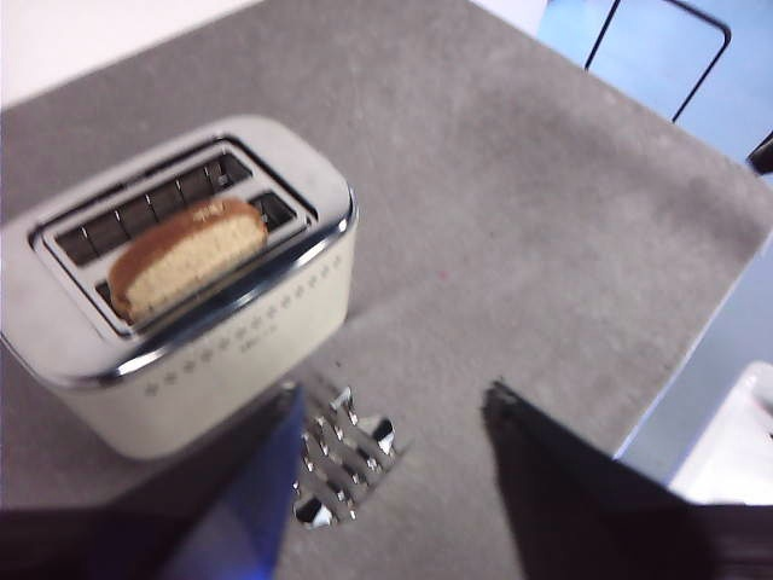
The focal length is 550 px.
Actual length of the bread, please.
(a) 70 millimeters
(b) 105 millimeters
(b) 105 millimeters

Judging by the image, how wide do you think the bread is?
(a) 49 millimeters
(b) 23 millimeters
(a) 49 millimeters

